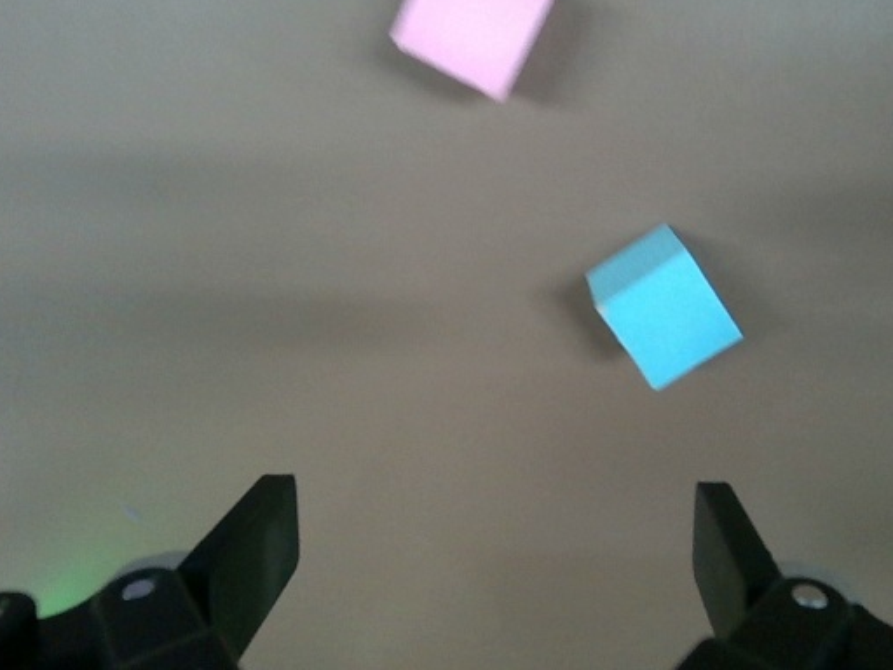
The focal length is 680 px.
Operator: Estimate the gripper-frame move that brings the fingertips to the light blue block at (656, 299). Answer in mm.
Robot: Right by 73 millimetres / up by 23 millimetres / forward by 204 millimetres
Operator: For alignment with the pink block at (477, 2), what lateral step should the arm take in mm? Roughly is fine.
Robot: Left by 20 millimetres
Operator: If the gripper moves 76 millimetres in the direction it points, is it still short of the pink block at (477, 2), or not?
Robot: Yes
